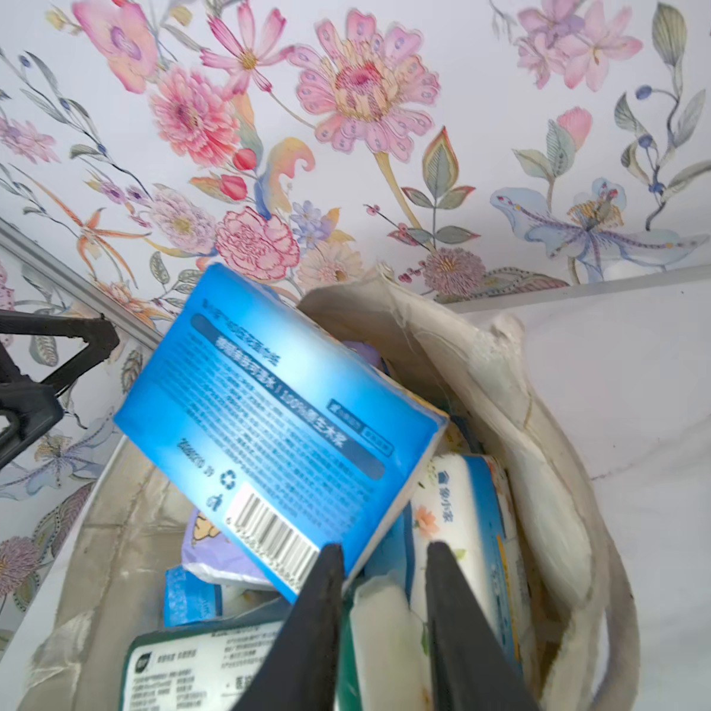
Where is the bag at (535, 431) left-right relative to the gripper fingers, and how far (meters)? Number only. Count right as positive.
+0.064
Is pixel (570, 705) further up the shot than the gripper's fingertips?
Nope.
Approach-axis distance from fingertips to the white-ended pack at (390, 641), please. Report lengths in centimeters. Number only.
2.8
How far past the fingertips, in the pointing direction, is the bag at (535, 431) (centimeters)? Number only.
7.2
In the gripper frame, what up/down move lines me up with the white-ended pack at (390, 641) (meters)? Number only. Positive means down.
+0.080
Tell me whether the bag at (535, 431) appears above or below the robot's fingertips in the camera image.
Above.
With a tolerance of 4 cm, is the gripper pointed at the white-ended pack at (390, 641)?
Nope.
